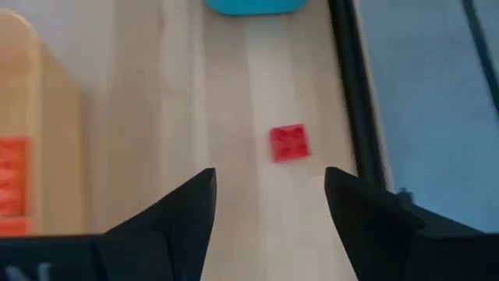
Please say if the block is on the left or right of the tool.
Right.
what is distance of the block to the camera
Looks like 243 millimetres.
